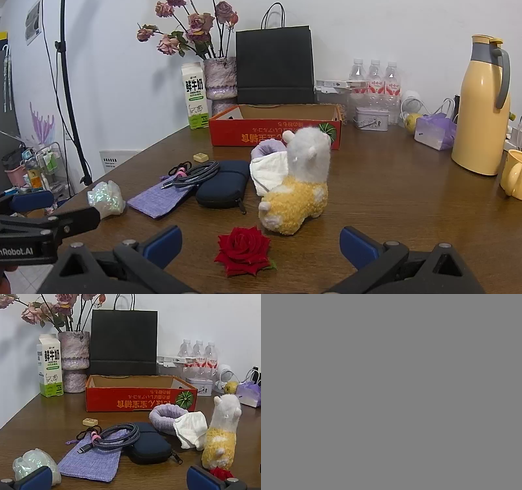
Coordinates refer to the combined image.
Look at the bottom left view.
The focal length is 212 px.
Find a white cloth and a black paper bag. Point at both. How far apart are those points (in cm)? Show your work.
White cloth: at (191, 432), depth ≈ 38.9 cm
Black paper bag: at (123, 341), depth ≈ 75.7 cm
Gap in the image plane ≈ 33.2 cm
Depth gap = 75.7 − 38.9 = 36.8 cm
Total distance = √(gap in the image plane² + depth gap²) = √(33.2² + 36.8²) = 49.6 cm
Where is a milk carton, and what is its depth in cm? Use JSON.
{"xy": [49, 368], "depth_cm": 72.2}
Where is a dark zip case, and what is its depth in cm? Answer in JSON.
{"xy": [149, 448], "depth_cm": 34.8}
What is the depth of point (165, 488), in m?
0.287
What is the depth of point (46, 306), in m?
0.670
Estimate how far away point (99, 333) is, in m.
0.745
